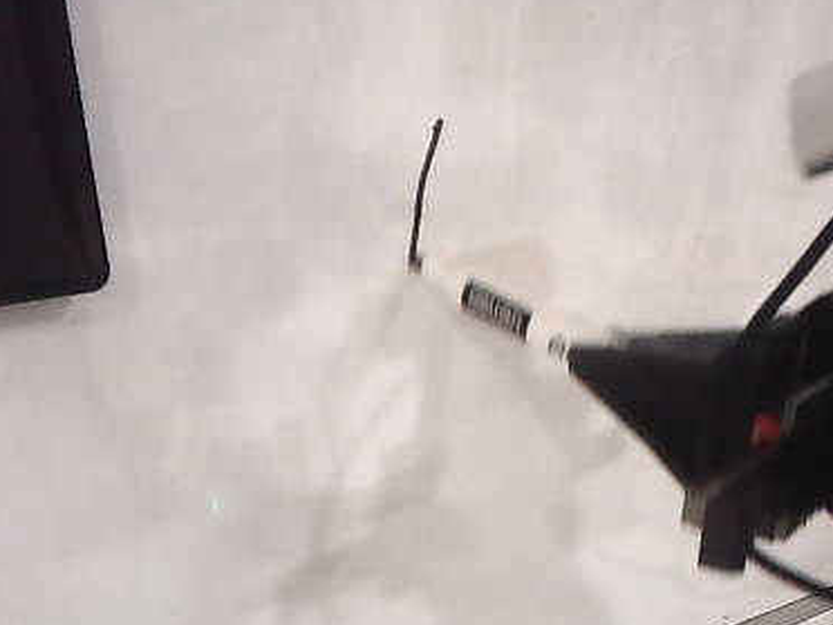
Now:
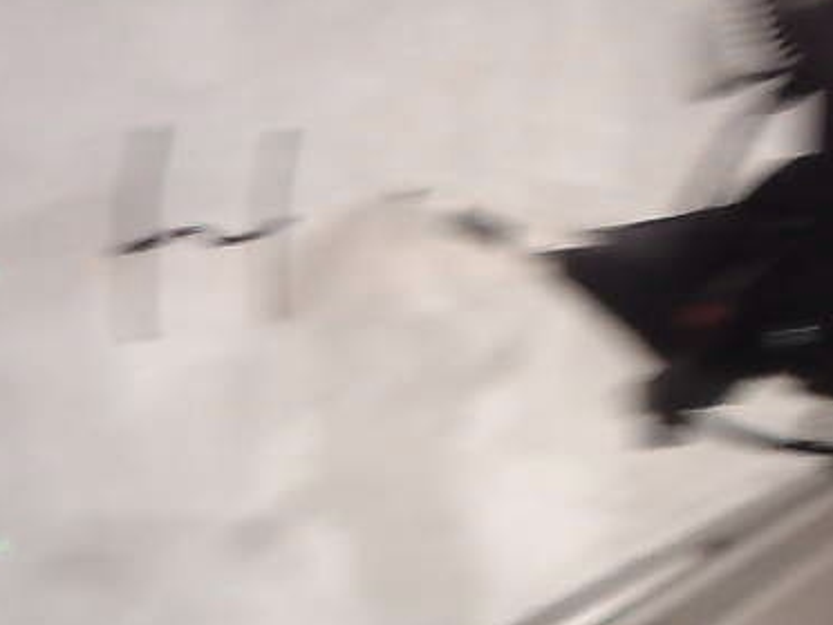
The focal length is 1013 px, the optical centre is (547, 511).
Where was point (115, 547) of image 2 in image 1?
[377, 510]
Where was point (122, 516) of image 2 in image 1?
[387, 481]
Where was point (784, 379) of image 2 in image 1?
moved
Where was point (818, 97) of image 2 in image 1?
moved
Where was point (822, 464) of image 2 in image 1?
out of view
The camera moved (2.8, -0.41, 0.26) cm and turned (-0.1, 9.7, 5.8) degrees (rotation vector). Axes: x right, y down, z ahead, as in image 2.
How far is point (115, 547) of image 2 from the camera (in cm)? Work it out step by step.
Same point in image 1: (377, 510)
Lens distortion: small
Without the rotation = (377, 510) rotated by (0.1, -9.7, -5.8) degrees = (195, 535)
Parallax in x = 195 - 115 = 80 px
Pixels from centre = 195 - 547 = -352 px
Depth = (focal length * move right - pixels from centre * move ahead) / parallax = (1013 * 2.8 - (-352) * 0.26) / 80 = (2836.4 - (-91.52)) / 80 = 2927.92 / 80 = 36.6 cm
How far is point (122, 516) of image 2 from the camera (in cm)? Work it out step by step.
Same point in image 1: (387, 481)
Lens distortion: small
Without the rotation = (387, 481) rotated by (0.1, -9.7, -5.8) degrees = (202, 504)
Parallax in x = 202 - 122 = 80 px
Pixels from centre = 202 - 547 = -345 px
Depth = (focal length * move right - pixels from centre * move ahead) / parallax = (1013 * 2.8 - (-345) * 0.26) / 80 = (2836.4 - (-89.7)) / 80 = 2926.1 / 80 = 36.6 cm
